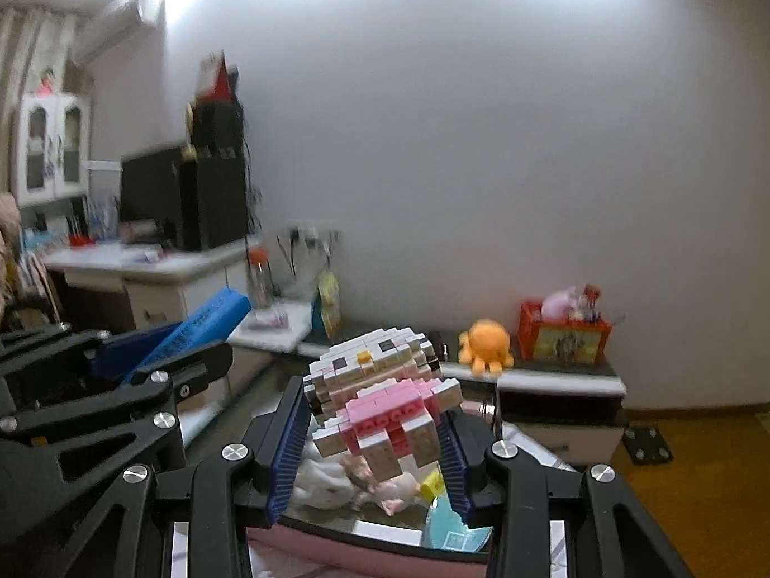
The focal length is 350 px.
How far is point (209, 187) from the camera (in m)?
1.113
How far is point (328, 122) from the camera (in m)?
1.219
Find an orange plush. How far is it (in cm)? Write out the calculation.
Location: (486, 342)
Edge pixels: (484, 319), (486, 369)
Size in the image = sqrt((486 - 484)^2 + (369 - 319)^2) = 50 px
Real size: about 16.1 cm
Distance = focal length * real size / size in the image = 350 * 16.1 / 50 = 112.7 cm
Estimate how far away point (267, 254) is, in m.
1.444
